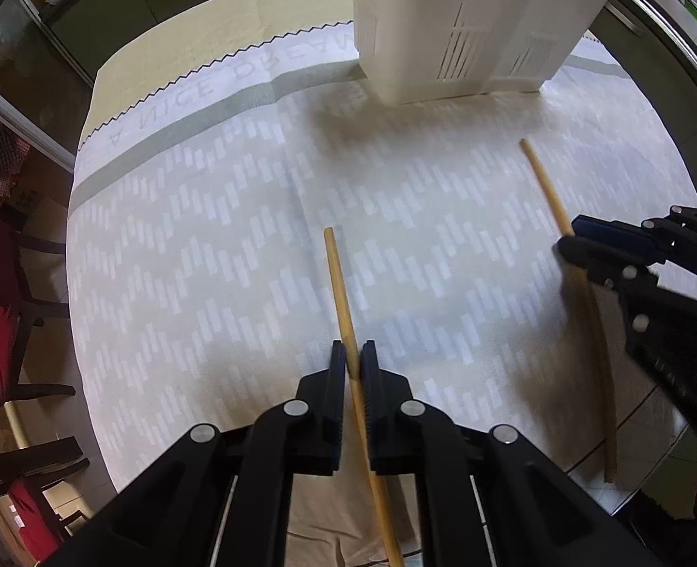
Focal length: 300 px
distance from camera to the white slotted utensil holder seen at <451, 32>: 9.5 cm
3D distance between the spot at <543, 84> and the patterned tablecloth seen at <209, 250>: 26.4 cm
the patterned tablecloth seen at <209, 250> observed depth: 14.0 cm
